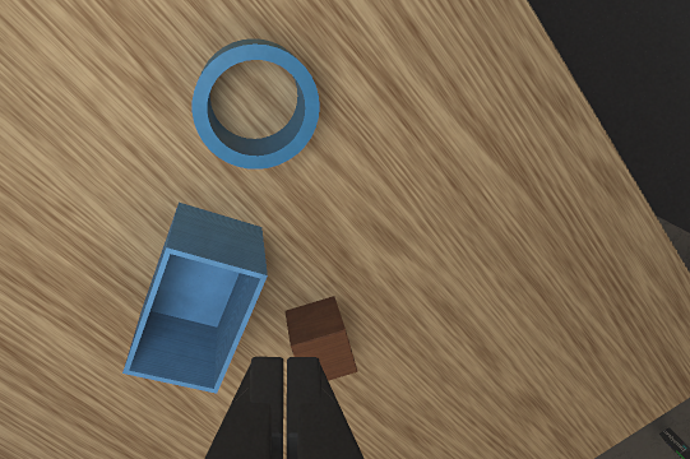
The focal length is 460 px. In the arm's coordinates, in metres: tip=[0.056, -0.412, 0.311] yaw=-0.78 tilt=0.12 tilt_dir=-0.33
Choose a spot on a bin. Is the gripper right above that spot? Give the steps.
Bin: at (198, 300)
Going straight down, the gripper lands at: (249, 99)
Gap right in the picture: about -0.055 m
Gap up in the picture: about -0.202 m
Picture right, in the arm's axes = (cos(yaw), sin(yaw)) = (cos(-0.78), sin(-0.78)) = (0.711, -0.703)
Picture up, in the arm's axes = (-sin(yaw), cos(yaw)) = (0.703, 0.711)
Move = gap right * picture right + gap up * picture up = -0.055 * (0.711, -0.703) + (-0.202) * (0.703, 0.711) = (-0.181, -0.105) m
Goal = tip + move = (0.056, -0.412) + (-0.181, -0.105) = (-0.125, -0.517) m
Distance to move = sqrt((-0.181)^2 + (-0.105)^2) = 0.209 m
Lined up (within 0.02 m)? 0.209 >= 0.02, so no
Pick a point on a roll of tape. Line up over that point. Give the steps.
Roll of tape: at (265, 145)
Going straight down, the gripper lands at: (249, 99)
Gap right in the picture: about 0.013 m
Gap up in the picture: about -0.035 m
Picture right, in the arm's axes = (cos(yaw), sin(yaw)) = (cos(-0.78), sin(-0.78)) = (0.711, -0.703)
Picture up, in the arm's axes = (-sin(yaw), cos(yaw)) = (0.703, 0.711)
Move = gap right * picture right + gap up * picture up = 0.013 * (0.711, -0.703) + (-0.035) * (0.703, 0.711) = (-0.015, -0.034) m
Goal = tip + move = (0.056, -0.412) + (-0.015, -0.034) = (0.041, -0.446) m
Distance to move = sqrt((-0.015)^2 + (-0.034)^2) = 0.037 m
Lined up before moving (within 0.02 m)? 0.037 >= 0.02, so no
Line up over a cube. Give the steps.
Cube: at (322, 337)
Going straight down, the gripper lands at: (249, 99)
Gap right in the picture: about 0.062 m
Gap up in the picture: about -0.214 m
Picture right, in the arm's axes = (cos(yaw), sin(yaw)) = (cos(-0.78), sin(-0.78)) = (0.711, -0.703)
Picture up, in the arm's axes = (-sin(yaw), cos(yaw)) = (0.703, 0.711)
Move = gap right * picture right + gap up * picture up = 0.062 * (0.711, -0.703) + (-0.214) * (0.703, 0.711) = (-0.106, -0.196) m
Goal = tip + move = (0.056, -0.412) + (-0.106, -0.196) = (-0.050, -0.608) m
Distance to move = sqrt((-0.106)^2 + (-0.196)^2) = 0.223 m
Lined up before moving (within 0.02 m)? 0.223 >= 0.02, so no
